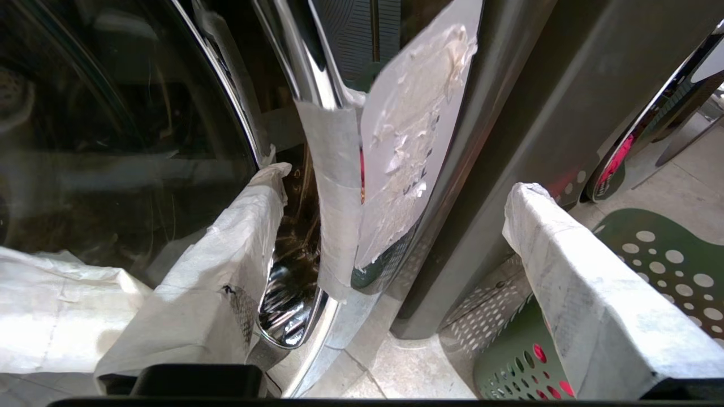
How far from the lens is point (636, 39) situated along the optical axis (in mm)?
193

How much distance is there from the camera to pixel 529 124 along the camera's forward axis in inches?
8.71

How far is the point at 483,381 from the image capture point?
1.735 feet

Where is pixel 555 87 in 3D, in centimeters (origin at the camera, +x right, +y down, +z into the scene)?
(10.8, -6.7, 20.0)

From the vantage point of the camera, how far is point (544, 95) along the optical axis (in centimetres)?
20.5

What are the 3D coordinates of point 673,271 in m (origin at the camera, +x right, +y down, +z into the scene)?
(0.411, 0.080, 0.473)

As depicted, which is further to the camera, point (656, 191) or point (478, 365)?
point (656, 191)

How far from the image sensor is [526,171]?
0.265 metres

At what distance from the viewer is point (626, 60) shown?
8.03 inches

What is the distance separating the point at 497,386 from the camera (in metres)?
0.487

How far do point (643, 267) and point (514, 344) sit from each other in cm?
24.2

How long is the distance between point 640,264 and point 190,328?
0.602 m

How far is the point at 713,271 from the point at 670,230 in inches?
2.50

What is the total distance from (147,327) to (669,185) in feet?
4.166

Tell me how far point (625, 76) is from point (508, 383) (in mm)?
371

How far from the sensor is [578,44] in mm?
180

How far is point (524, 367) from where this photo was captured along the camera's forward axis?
40.0 cm

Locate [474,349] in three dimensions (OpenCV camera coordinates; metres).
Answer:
(0.185, 0.224, 0.588)

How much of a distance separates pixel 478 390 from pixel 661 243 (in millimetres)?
328
